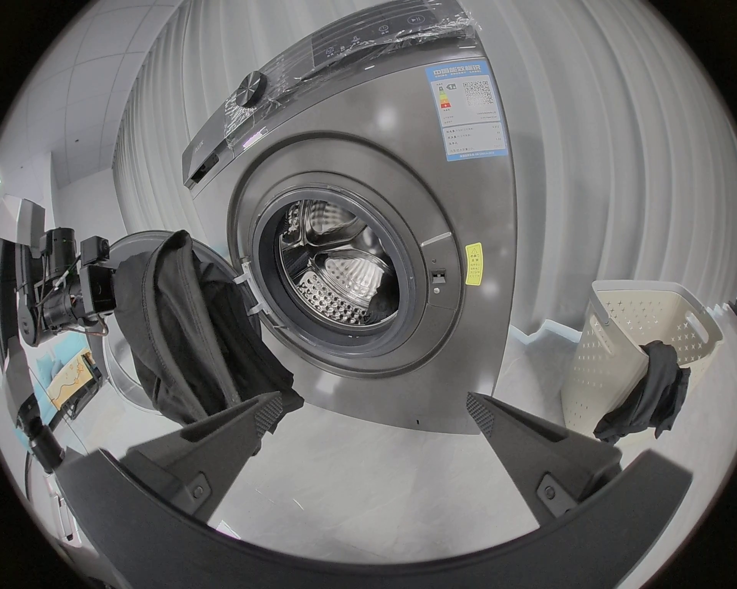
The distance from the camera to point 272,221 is 0.32 m.
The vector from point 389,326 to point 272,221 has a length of 0.30 m.
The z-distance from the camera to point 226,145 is 0.25 m.
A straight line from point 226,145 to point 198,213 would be 0.20 m long.
